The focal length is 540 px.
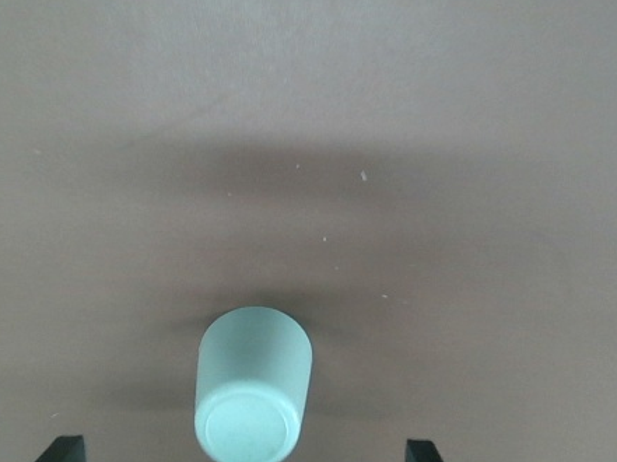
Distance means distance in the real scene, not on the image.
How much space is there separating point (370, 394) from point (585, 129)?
0.706 feet

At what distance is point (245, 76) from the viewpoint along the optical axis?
0.314 metres

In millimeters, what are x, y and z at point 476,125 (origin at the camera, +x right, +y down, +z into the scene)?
(99, -62, 326)

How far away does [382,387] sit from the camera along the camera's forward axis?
36.8cm

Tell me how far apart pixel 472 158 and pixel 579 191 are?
71 millimetres

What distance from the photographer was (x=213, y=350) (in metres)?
0.316

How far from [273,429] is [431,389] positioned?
0.138 metres

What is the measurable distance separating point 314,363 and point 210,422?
0.103m

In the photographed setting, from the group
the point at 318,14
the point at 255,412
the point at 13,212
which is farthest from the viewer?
the point at 13,212

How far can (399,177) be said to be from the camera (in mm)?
332

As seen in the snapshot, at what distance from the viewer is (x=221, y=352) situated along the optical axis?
30.8 cm

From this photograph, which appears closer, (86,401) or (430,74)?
(430,74)

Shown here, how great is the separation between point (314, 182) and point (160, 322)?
0.136 meters

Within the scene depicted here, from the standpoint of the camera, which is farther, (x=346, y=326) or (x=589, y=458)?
(x=589, y=458)

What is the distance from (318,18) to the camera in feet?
1.011

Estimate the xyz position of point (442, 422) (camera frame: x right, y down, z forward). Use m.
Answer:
(0.094, 0.134, 0.377)

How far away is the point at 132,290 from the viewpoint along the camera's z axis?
344 millimetres

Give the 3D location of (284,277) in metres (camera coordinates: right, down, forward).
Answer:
(-0.016, 0.030, 0.346)

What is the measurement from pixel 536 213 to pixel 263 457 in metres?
0.219

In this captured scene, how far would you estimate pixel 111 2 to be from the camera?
0.301 metres

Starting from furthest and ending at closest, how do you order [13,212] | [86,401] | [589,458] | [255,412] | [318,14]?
[589,458], [86,401], [13,212], [318,14], [255,412]

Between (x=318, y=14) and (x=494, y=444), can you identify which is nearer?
(x=318, y=14)

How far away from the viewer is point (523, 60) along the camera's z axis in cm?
31.8
